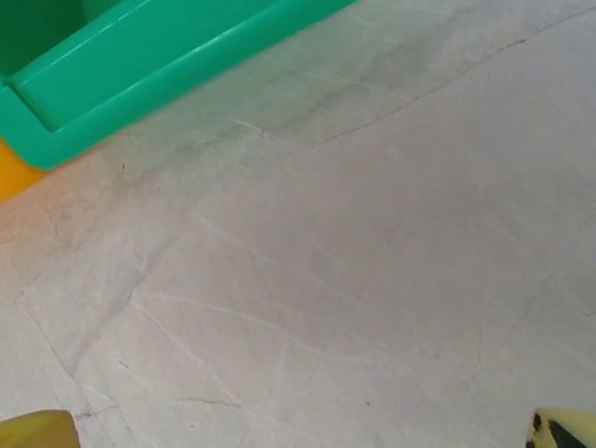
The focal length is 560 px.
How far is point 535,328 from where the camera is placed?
13.5 cm

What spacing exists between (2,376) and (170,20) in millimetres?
155

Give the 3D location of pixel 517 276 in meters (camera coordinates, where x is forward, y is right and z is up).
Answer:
(0.138, 0.055, -0.013)

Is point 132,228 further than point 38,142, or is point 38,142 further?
point 132,228

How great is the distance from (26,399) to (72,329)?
3.4 centimetres

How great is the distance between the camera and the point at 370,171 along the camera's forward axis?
0.160 m

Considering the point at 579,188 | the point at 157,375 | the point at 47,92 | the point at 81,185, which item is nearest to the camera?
the point at 579,188

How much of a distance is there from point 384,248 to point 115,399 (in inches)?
4.21

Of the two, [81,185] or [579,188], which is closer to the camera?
[579,188]

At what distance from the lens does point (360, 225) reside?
159 millimetres

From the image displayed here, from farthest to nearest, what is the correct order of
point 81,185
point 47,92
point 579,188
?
point 81,185 → point 47,92 → point 579,188

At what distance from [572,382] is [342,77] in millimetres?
104

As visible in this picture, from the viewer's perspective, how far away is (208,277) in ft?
0.587

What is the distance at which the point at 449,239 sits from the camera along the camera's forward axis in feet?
0.482

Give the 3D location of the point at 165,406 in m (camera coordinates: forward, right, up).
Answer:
(0.178, -0.043, -0.059)

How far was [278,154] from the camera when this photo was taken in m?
0.174

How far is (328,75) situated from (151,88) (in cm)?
5.3

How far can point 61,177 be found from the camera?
216 millimetres

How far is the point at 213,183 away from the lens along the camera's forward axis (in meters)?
0.184

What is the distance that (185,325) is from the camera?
0.180 metres

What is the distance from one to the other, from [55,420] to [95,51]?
10.6cm

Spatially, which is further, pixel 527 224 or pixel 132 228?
pixel 132 228

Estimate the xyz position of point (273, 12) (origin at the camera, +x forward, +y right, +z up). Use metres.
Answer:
(0.143, -0.006, 0.055)
